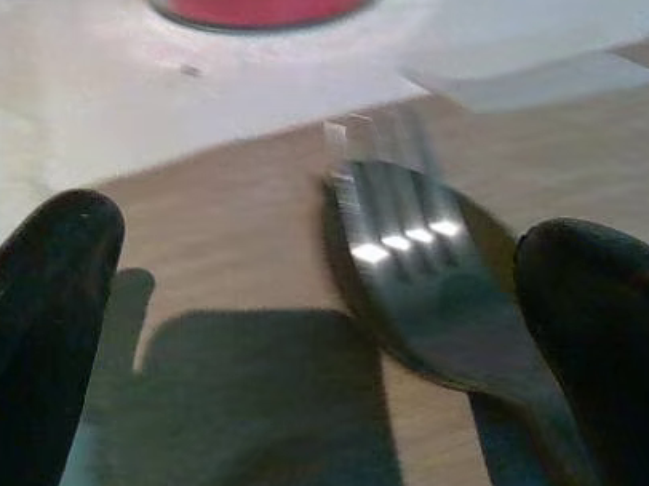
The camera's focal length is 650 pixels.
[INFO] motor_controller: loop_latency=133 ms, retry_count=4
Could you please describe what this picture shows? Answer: A slightly blurry close-up shows a shiny metal fork lying over a spoon between two dark gripper fingers, above a light brown surface with white sheet-like areas and part of a round red object at the top.
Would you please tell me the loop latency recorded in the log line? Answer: 133 ms
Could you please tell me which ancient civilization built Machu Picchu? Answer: Machu Picchu was built by the Inca civilization.
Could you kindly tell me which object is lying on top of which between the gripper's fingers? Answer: The fork is lying on top of the spoon.
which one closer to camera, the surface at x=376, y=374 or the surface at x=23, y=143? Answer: the surface at x=376, y=374
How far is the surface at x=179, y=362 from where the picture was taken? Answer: 13.5cm
